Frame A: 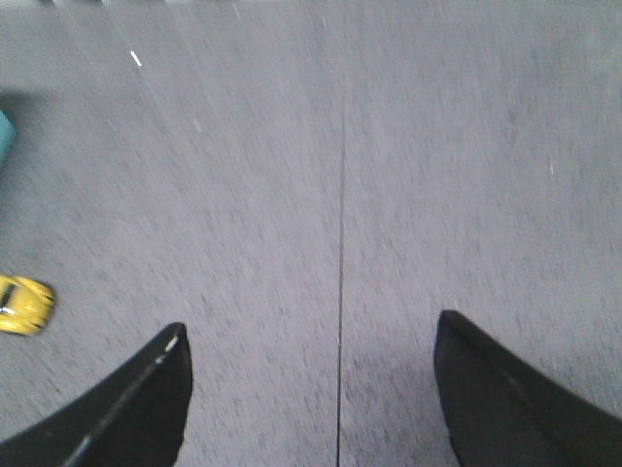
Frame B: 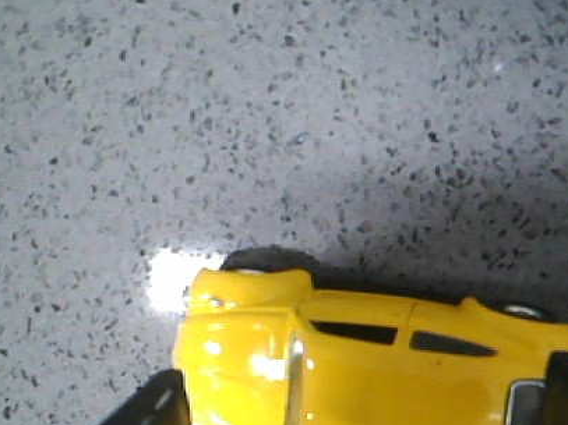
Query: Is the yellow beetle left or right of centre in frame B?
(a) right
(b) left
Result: a
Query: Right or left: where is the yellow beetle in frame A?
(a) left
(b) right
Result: a
